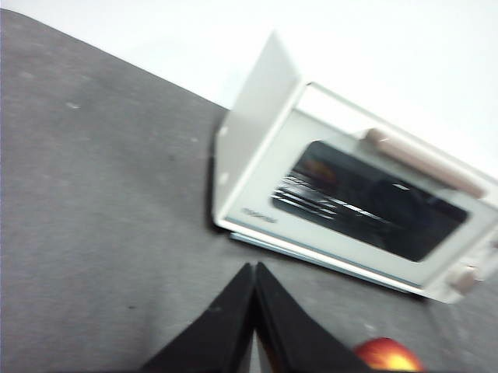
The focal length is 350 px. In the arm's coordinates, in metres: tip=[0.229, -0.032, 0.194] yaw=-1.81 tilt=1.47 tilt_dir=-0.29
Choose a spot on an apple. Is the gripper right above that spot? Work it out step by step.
Apple: at (389, 355)
Spot straight below the gripper: below the picture
Gap right in the picture ≈ 0.183 m
Gap up in the picture ≈ 0.107 m
Picture right, in the arm's axes = (cos(yaw), sin(yaw)) = (cos(-1.81), sin(-1.81)) = (-0.237, -0.972)
Picture up, in the arm's axes = (-sin(yaw), cos(yaw)) = (0.972, -0.237)
Move = gap right × picture right + gap up × picture up = 0.183 × (-0.237, -0.972) + 0.107 × (0.972, -0.237) = (0.061, -0.203) m
Goal = tip + move = (0.229, -0.032) + (0.061, -0.203) = (0.290, -0.235) m
Distance to move = √(0.061² + (-0.203)²) = 0.212 m
Lined up (within 0.02 m)? 0.212 ≥ 0.02, so no
